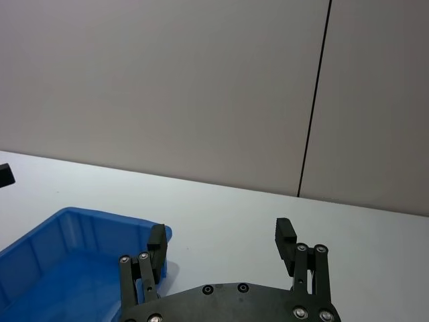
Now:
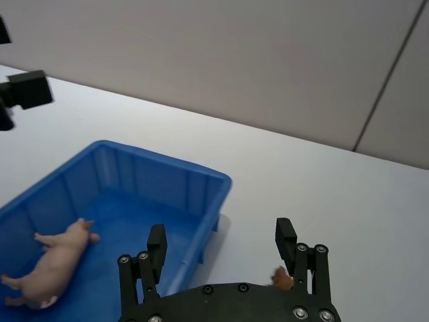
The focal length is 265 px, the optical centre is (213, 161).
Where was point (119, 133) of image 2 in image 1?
[89, 201]
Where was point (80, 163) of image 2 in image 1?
[47, 228]
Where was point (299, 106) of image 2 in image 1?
[243, 162]
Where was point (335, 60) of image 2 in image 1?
[262, 124]
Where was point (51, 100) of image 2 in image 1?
[14, 181]
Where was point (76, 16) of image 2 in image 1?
[54, 106]
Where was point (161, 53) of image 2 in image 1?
[126, 130]
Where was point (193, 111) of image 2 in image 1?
[157, 175]
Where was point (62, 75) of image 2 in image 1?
[42, 154]
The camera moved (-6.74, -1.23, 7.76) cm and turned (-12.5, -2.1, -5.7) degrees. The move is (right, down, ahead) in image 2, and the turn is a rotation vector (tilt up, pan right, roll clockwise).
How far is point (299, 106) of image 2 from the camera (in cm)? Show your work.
Match in image 1: (243, 162)
Lens distortion: small
Without the rotation = (243, 162) rotated by (12.5, 2.1, 5.7) degrees = (256, 107)
Shift in x = 256 - 299 = -43 px
Pixels from centre = 256 - 213 = 43 px
Depth = (focal length × move right - pixels from centre × move ahead) / shift = (265 × (-6.74) - 43 × 7.76) / (-43) = (-1786.1 - 333.68) / (-43) = -2119.78 / (-43) = 49.3 cm
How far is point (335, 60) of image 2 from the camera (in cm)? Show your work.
Match in image 1: (262, 124)
Lens distortion: small
Without the rotation = (262, 124) rotated by (12.5, 2.1, 5.7) degrees = (282, 68)
Shift in x = 282 - 335 = -53 px
Pixels from centre = 282 - 213 = 69 px
Depth = (focal length × move right - pixels from centre × move ahead) / shift = (265 × (-6.74) - 69 × 7.76) / (-53) = (-1786.1 - 535.44) / (-53) = -2321.54 / (-53) = 43.8 cm
